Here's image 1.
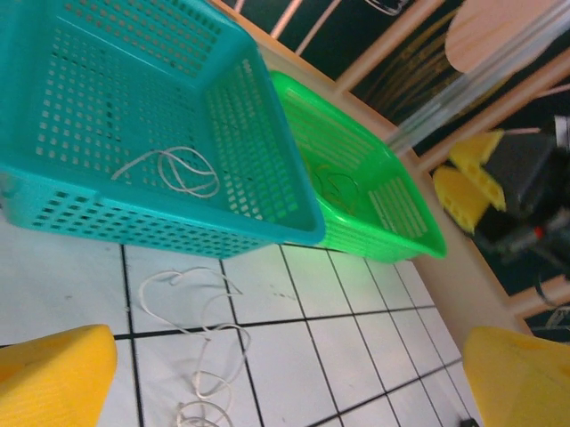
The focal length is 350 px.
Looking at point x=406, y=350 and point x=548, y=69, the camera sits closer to point x=406, y=350.
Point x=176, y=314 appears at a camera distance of 0.292 m.
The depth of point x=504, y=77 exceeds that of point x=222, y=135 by 0.277 m.
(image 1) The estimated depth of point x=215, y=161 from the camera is 0.431 m.
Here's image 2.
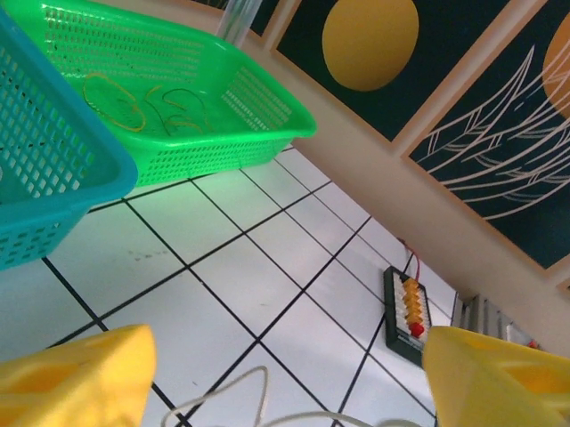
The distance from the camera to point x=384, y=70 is 0.641 m.
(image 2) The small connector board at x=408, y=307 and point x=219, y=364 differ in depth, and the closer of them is point x=219, y=364.
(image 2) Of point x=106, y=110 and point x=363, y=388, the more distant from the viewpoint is point x=106, y=110.
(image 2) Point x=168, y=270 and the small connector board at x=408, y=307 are 0.318 m apart.
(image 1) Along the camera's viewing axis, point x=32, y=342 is 0.080 m out.
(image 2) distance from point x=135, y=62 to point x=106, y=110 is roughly 0.106 m
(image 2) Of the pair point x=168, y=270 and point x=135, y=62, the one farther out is point x=135, y=62.
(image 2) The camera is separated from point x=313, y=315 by 0.397 m.
